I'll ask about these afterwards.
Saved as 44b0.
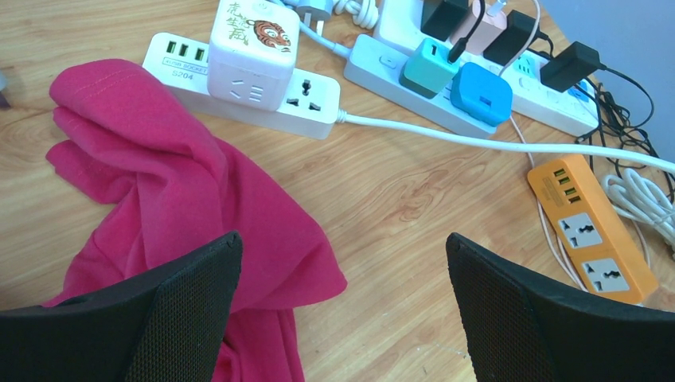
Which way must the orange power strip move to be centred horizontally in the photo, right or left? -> left
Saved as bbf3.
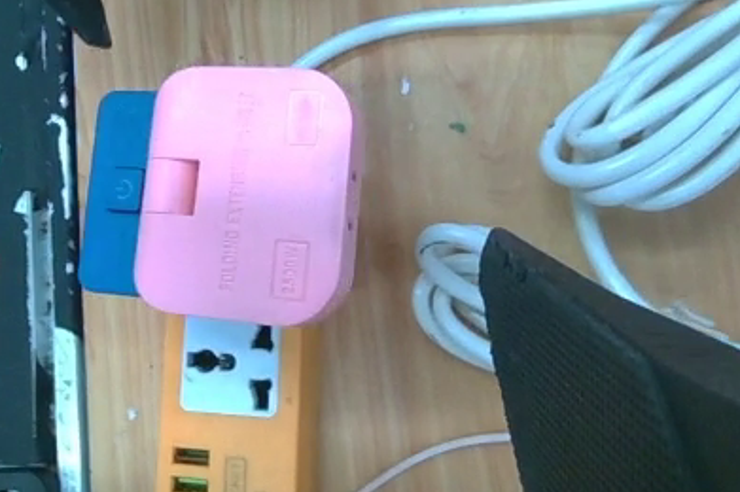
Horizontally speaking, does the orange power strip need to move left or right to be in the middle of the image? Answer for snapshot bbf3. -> right
